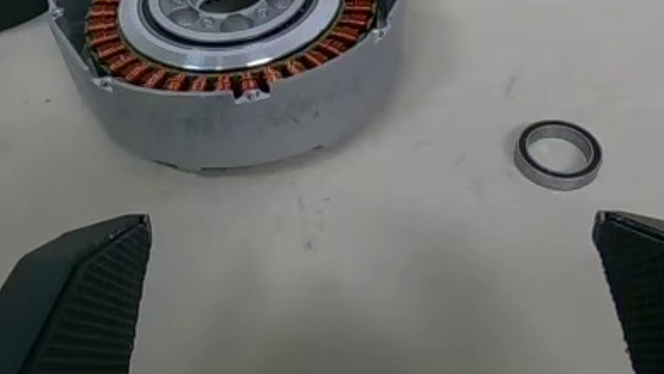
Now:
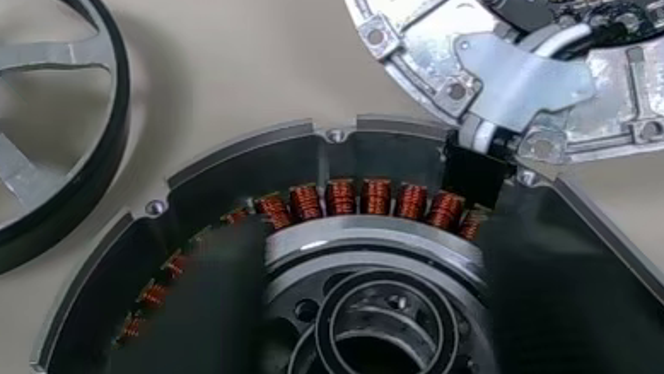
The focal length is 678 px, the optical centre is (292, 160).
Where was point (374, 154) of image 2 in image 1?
out of view
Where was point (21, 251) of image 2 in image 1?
[25, 4]
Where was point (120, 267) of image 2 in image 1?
out of view
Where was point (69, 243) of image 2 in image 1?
hidden
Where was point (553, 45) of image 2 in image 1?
out of view
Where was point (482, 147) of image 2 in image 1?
out of view
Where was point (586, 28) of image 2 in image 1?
out of view
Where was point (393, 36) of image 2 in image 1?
out of view
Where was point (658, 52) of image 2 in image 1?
out of view
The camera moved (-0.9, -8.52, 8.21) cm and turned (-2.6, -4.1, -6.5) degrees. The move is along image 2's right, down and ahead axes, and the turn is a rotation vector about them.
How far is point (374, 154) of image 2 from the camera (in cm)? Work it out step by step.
Match in image 1: out of view, so can't triangulate
Depth ≈ 12.3 cm
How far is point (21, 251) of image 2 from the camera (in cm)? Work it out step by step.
Match in image 1: (25, 4)
Lens distortion: small
Without the rotation = (25, 4) rotated by (2.6, 4.1, 6.5) degrees = (97, -51)
Disparity in y = -51 - 251 = -302 px
Pixels from centre = -51 - 160 = -211 px
Depth = (focal length × move down - pixels from centre × move ahead) / disparity = (678 × (-8.52) - (-211) × 8.21) / (-302) = (-5776.56 - (-1732.31)) / (-302) = -4044.25 / (-302) = 13.4 cm
